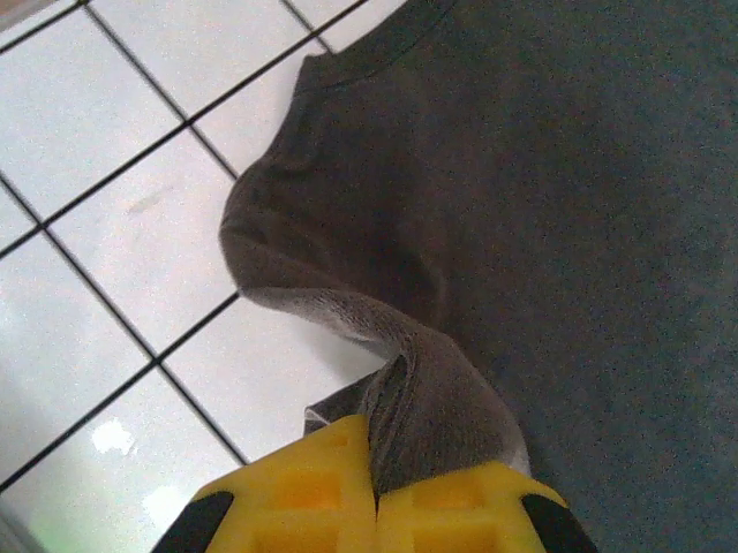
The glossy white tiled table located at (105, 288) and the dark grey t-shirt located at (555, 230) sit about 270mm from each other.
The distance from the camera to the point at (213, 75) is 279mm.
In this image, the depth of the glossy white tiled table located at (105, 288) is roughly 252mm.
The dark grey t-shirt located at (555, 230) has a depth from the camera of 289mm.
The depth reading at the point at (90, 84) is 268mm.
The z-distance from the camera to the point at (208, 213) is 266mm.
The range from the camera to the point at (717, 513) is 274mm.
